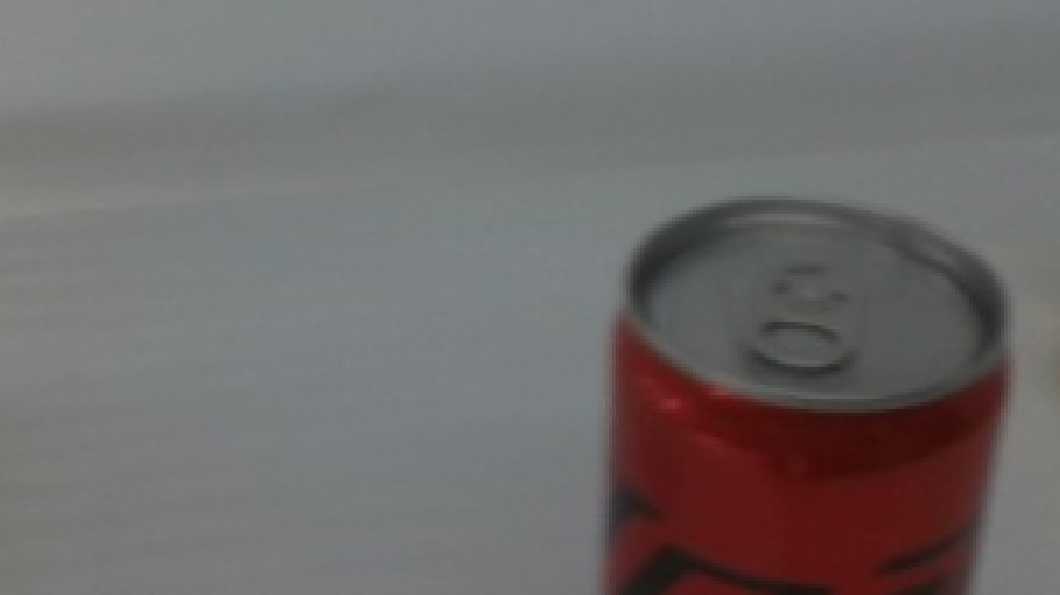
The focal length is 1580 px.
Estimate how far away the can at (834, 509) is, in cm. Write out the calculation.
Actual span: about 5.2 cm
Edges: (605, 502), (980, 515)
Span in pixels = sqrt((980 - 605)^2 + (515 - 502)^2) = 375 px
Depth = focal length * actual span / span in pixels = 1580 * 5.2 / 375 = 21.9 cm
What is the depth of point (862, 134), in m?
0.624
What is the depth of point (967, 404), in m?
0.212
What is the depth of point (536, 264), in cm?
51.3
